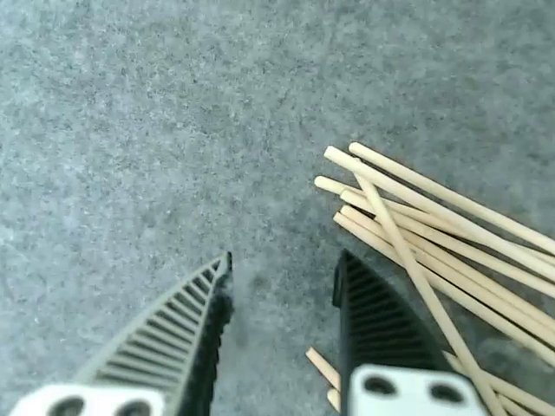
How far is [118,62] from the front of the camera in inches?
6.69

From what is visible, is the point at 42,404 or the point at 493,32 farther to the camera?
the point at 493,32

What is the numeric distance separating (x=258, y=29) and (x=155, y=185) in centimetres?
8.0

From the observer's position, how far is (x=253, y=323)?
17.0 cm

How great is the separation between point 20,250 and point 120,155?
59mm

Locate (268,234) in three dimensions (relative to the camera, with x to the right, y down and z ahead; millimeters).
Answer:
(-1, 12, 170)

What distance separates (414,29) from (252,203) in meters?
0.102

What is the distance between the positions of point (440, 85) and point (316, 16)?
6.1 cm

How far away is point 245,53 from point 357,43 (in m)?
0.048

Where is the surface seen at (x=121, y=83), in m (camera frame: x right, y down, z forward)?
(-0.064, -0.053, 0.170)

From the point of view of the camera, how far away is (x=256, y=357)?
6.69 inches

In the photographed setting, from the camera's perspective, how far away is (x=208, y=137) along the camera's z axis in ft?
0.557

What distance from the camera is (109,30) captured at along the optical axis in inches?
6.68

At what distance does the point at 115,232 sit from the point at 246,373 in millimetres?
83

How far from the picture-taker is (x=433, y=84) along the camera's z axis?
0.561ft

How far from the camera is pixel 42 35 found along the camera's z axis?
17.1 centimetres

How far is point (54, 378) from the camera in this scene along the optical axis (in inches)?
6.60

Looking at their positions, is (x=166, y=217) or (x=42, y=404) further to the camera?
(x=166, y=217)

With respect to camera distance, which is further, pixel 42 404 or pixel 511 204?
pixel 511 204

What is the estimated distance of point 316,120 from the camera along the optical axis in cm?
17.0

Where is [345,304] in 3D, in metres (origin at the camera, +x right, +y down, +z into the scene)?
(0.020, 0.026, 0.105)
